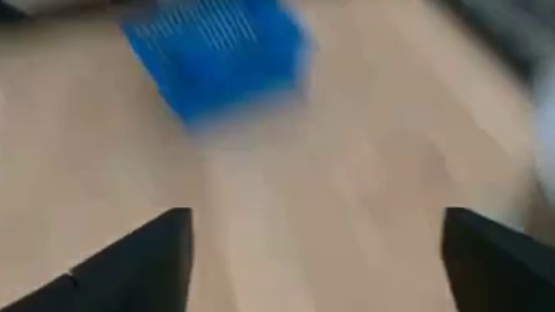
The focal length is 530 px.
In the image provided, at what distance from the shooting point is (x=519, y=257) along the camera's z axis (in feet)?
0.26

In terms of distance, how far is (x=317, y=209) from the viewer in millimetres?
382

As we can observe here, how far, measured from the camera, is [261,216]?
0.38 meters

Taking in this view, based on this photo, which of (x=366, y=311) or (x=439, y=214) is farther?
(x=439, y=214)

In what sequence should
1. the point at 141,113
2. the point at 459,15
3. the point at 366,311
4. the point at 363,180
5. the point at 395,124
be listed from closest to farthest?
the point at 366,311
the point at 363,180
the point at 395,124
the point at 141,113
the point at 459,15

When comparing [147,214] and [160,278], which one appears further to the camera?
[147,214]

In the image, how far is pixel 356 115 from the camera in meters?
0.45

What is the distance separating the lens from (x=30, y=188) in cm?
42.0

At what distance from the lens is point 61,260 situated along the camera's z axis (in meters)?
0.37

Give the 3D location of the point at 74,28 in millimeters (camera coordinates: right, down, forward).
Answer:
(-230, -144, 589)

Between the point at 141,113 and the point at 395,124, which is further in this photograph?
the point at 141,113

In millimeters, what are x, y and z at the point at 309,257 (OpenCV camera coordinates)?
(21, 67, 355)

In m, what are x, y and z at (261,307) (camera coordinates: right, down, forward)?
(-0.010, 0.094, 0.332)

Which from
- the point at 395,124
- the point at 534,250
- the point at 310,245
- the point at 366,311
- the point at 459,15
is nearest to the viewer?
the point at 534,250

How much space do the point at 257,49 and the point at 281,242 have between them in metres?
0.17

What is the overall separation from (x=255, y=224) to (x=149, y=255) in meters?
0.30

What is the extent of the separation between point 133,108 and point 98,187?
0.308 feet

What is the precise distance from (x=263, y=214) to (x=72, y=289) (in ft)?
1.03

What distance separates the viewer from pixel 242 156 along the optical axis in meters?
0.43

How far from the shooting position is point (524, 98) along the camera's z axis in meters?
0.45

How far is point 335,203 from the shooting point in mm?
384

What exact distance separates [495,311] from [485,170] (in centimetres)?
33.1

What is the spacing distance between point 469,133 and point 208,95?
0.715ft
